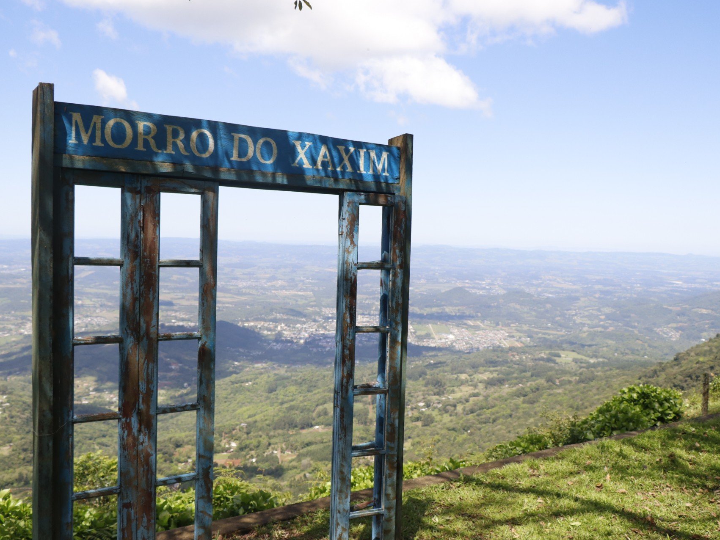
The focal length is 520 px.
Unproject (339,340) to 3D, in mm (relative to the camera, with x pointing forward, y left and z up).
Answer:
(3632, 147, -496)

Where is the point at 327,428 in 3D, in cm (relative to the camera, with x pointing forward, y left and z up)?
(5695, 362, -1754)

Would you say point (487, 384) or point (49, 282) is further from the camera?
point (487, 384)

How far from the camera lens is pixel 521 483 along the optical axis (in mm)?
5573

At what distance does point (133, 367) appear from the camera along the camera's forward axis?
2.99 metres

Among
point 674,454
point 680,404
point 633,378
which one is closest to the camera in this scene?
point 674,454

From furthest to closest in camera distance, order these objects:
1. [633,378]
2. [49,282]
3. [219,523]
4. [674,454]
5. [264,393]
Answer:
[264,393] → [633,378] → [674,454] → [219,523] → [49,282]

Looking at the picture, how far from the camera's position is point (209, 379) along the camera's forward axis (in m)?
3.19

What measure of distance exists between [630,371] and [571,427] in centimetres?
5308

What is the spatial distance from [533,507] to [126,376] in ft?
13.5

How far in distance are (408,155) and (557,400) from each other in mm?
49882

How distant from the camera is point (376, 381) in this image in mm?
3954

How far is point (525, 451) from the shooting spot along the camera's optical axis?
6.82m

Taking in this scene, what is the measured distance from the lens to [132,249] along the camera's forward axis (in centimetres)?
293

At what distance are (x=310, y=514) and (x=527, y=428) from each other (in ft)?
17.6

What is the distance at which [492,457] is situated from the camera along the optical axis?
281 inches

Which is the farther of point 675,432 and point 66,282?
point 675,432

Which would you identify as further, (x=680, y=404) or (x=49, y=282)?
(x=680, y=404)

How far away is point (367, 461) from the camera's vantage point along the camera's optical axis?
40.9 m

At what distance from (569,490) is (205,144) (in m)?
4.98

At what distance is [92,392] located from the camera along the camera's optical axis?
66.0m

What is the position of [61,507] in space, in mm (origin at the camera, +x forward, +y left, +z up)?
(2873, 1676, -1333)

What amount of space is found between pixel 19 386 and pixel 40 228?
245 feet
